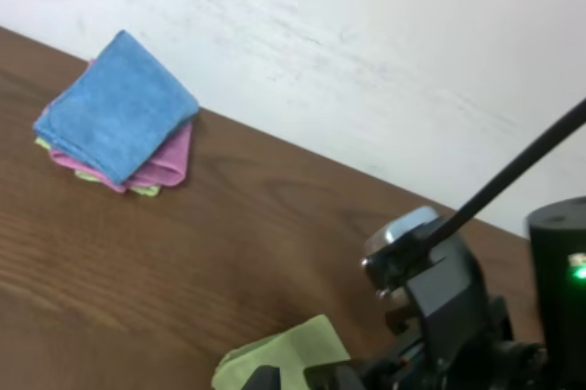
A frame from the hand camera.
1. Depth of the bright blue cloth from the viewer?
about 47.0 cm
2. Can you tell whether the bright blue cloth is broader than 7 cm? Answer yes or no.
yes
